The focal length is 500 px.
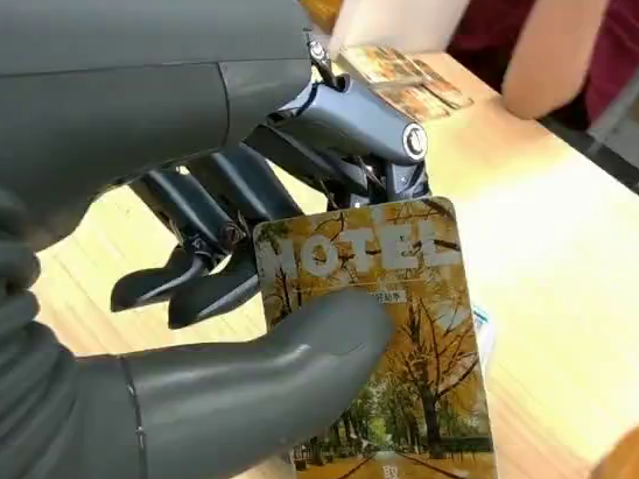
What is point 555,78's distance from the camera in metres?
0.502

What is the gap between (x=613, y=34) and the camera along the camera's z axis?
532 millimetres

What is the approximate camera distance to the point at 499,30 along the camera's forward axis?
1.912 feet

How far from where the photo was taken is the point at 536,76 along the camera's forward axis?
19.95 inches

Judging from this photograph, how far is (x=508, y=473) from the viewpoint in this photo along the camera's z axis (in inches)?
8.04

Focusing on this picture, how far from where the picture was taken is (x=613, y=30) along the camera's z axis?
0.532 m

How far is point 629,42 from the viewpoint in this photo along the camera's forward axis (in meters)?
0.536

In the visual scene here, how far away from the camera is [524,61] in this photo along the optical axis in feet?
1.674
